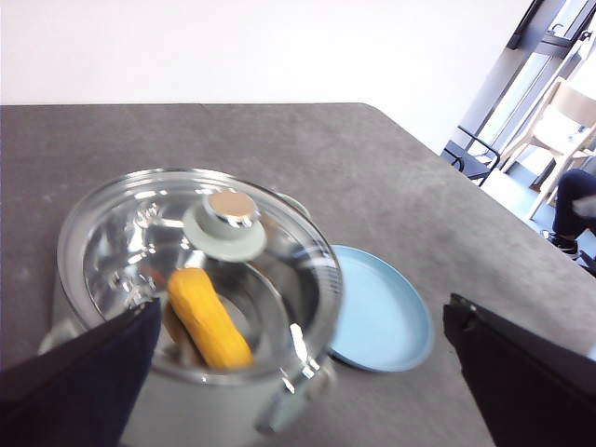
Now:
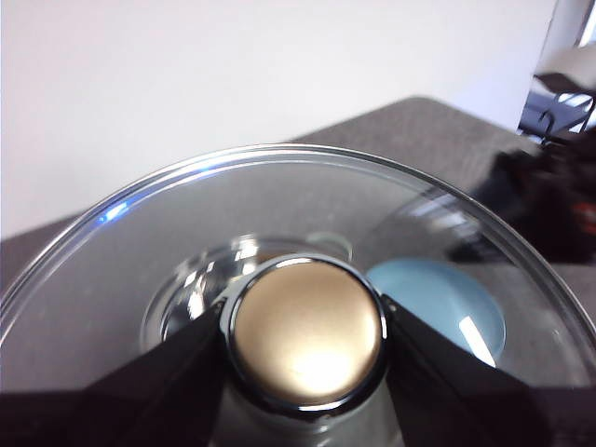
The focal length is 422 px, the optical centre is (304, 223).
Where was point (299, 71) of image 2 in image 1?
[270, 34]
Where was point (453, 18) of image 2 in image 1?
[417, 42]
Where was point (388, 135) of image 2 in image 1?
[337, 130]
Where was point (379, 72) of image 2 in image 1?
[341, 67]
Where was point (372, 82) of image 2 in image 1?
[333, 74]
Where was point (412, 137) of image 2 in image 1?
[358, 138]
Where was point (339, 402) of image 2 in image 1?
moved
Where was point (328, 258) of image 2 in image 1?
moved
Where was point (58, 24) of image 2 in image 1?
out of view
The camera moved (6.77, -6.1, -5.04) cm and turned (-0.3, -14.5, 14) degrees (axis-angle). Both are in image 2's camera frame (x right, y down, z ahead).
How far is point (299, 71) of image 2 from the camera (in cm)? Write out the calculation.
In image 1: (270, 34)
Lens distortion: small
With the camera's turn undone = (270, 34) rotated by (0.3, 14.5, -14) degrees = (331, 33)
Disparity in y = 33 - 71 = -38 px
Pixels from centre = 33 - 223 = -190 px
Depth = (focal length × move down - pixels from centre × move ahead) / disparity = (422 × (-6.1) - (-190) × (-5.04)) / (-38) = (-2574.2 - 957.6) / (-38) = -3531.8 / (-38) = 92.9 cm
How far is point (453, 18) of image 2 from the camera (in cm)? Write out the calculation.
In image 1: (417, 42)
Lens distortion: small
With the camera's turn undone = (417, 42) rotated by (0.3, 14.5, -14) degrees = (487, -16)
Disparity in x = 487 - 453 = 34 px
Pixels from centre = 487 - 304 = 183 px
Depth = (focal length × move right - pixels from centre × move ahead) / disparity = (422 × 6.77 - 183 × (-5.04)) / 34 = (2856.94 - (-922.32)) / 34 = 3779.26 / 34 = 111.2 cm
